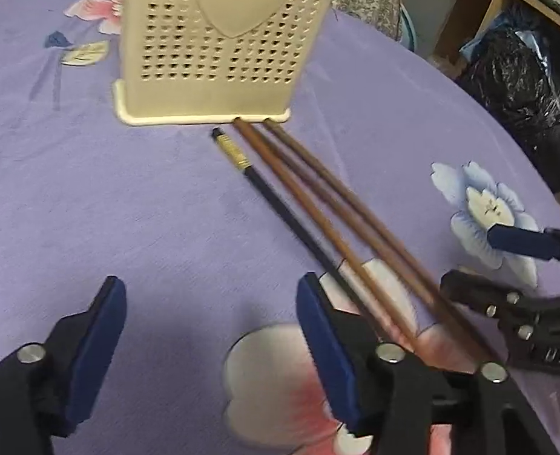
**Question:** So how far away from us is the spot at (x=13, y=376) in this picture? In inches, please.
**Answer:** Somewhere near 2.4 inches.

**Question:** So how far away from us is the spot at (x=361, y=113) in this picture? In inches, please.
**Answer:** Somewhere near 13.0 inches.

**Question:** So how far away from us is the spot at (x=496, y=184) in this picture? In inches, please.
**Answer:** Somewhere near 13.2 inches.

